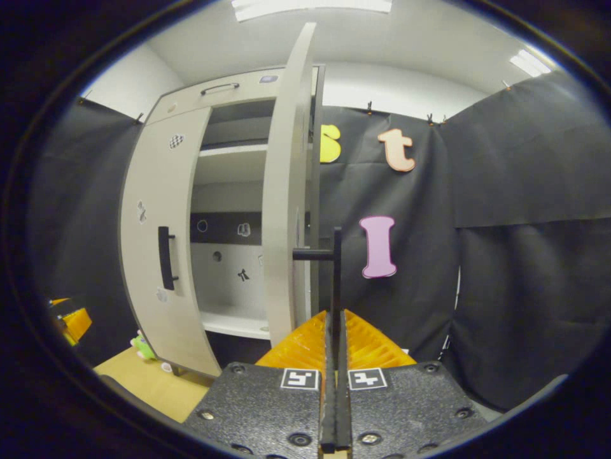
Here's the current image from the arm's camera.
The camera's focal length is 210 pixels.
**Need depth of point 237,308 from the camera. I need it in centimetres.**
63.2

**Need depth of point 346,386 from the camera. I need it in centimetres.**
5.4

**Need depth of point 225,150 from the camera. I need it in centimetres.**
38.9

